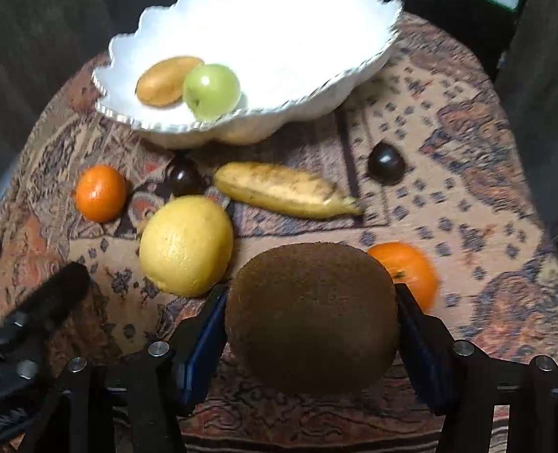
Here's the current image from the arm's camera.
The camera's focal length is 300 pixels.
What's the distance from my viewpoint to the spot at column 461, row 274?
A: 0.270 meters B: 0.159 meters
Answer:
B
Any idea how far the spot at column 331, row 2 is from the spot at column 425, row 299?
A: 0.304 meters B: 1.456 meters C: 3.187 meters D: 0.665 meters
Answer:
A
Work out which of the spot at column 106, row 215 and the spot at column 331, row 2 is closer to the camera.
A: the spot at column 331, row 2 B: the spot at column 106, row 215
Answer:
B
what depth is the spot at column 400, row 281 at
A: 0.379 meters B: 0.644 meters C: 0.223 meters D: 0.131 meters
Answer:
D
What's the range from the camera to the spot at column 425, row 299?
A: 0.131 meters B: 0.069 meters C: 0.246 meters D: 0.464 meters
Answer:
A
How much more depth does the spot at column 80, row 129 have than the spot at column 425, row 210?
A: 0.063 meters B: 0.103 meters
Answer:
B
Find the real distance, not the image one, between the spot at column 461, row 274 and the spot at column 425, row 210.
A: 0.082 meters B: 0.049 meters C: 0.135 meters
Answer:
B
